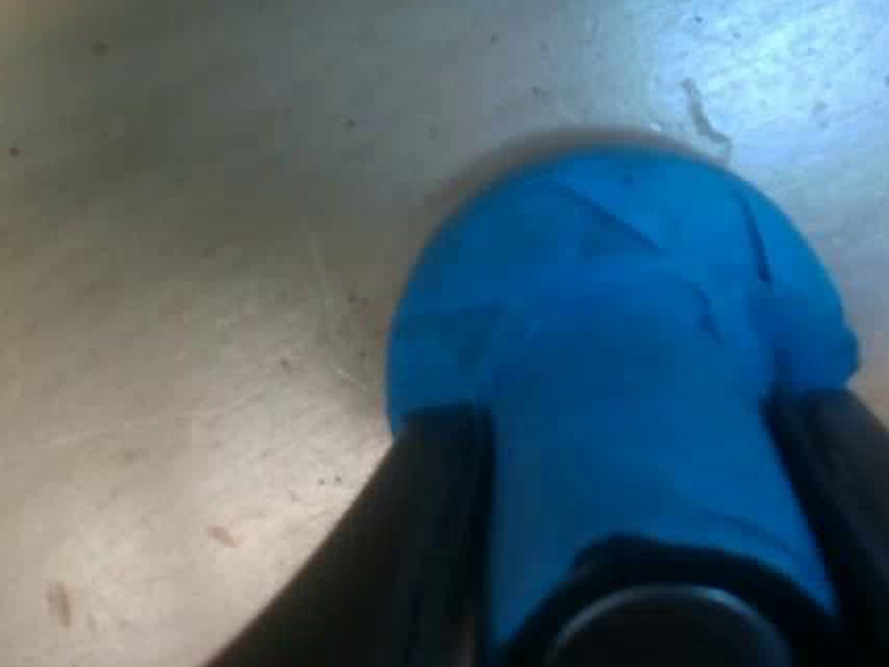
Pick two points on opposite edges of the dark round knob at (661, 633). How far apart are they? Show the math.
True size ≈ 1.4 cm
Endpoints: (559, 633), (777, 633)
Apparent size = 777 − 559 = 218 px
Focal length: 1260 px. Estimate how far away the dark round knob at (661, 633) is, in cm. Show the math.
Distance = focal length × true size / apparent size = 1260 × 1.4 / 218 = 8.1 cm
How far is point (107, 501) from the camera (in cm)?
14.5
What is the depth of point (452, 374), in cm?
12.3
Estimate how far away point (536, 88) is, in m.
0.138
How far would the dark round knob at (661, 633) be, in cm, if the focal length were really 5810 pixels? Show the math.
Distance = focal length × true size / apparent size = 5810 × 1.4 / 218 = 37.3 cm
